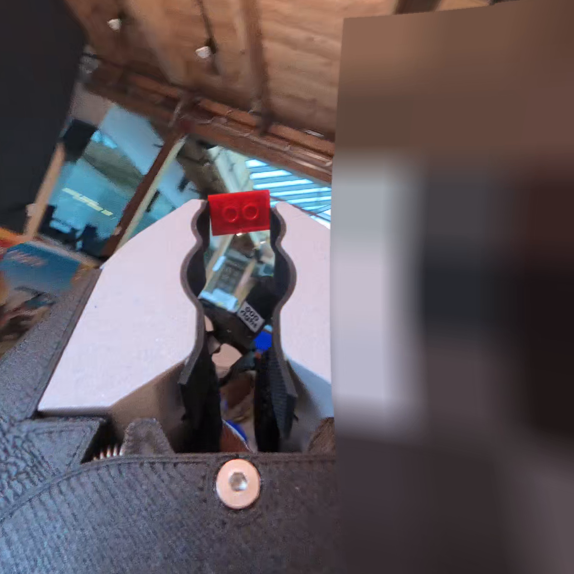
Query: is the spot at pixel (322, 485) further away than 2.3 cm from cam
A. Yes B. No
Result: A
